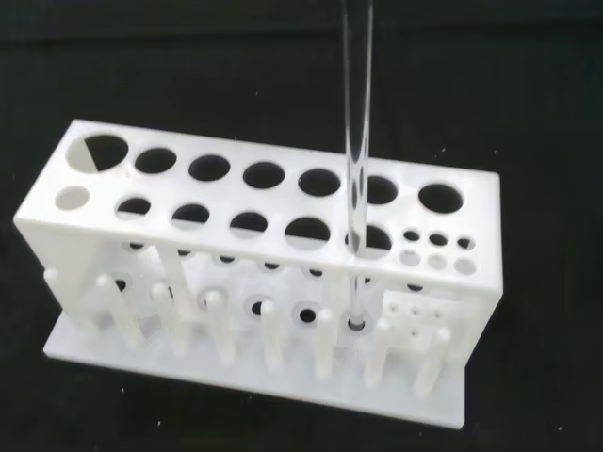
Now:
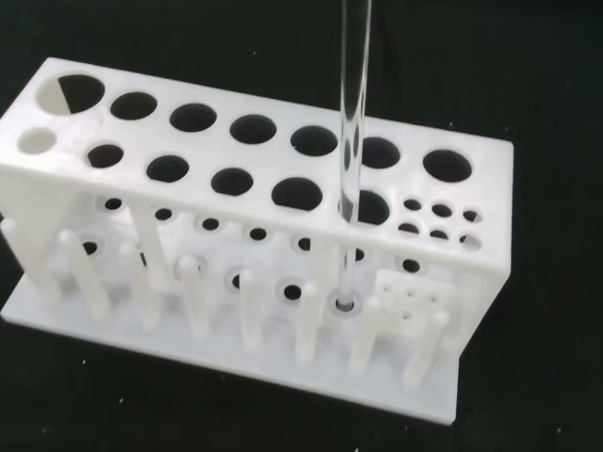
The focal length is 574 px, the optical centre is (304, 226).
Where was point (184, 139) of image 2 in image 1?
[202, 188]
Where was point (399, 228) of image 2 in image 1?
[401, 257]
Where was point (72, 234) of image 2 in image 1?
[108, 278]
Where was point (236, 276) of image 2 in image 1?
[256, 305]
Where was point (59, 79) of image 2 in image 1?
[86, 140]
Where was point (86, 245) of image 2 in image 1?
[117, 283]
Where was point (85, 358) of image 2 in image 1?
[123, 386]
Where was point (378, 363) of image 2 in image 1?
[391, 376]
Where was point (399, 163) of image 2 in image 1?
[397, 198]
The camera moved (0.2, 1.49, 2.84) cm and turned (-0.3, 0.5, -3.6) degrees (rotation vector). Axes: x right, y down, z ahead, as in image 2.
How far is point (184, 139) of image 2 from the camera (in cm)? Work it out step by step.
In image 1: (202, 188)
Lens distortion: small
Corrected for the turn = (202, 188) rotated by (0.3, -0.5, 3.6) degrees = (199, 178)
Parallax in y = 178 - 139 = 39 px
Pixels from centre = 178 - 226 = -48 px
Depth = (focal length · move down - pixels from centre · move ahead) / parallax = (574 · 1.49 - (-48) · 2.84) / 39 = (855.26 - (-136.32)) / 39 = 991.58 / 39 = 25.4 cm
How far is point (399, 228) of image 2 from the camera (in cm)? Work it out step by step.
In image 1: (401, 257)
Lens distortion: small
Corrected for the turn = (401, 257) rotated by (0.3, -0.5, 3.6) degrees = (394, 260)
Parallax in y = 260 - 228 = 32 px
Pixels from centre = 260 - 226 = 34 px
Depth = (focal length · move down - pixels from centre · move ahead) / parallax = (574 · 1.49 - 34 · 2.84) / 32 = (855.26 - 96.56) / 32 = 758.7 / 32 = 23.7 cm
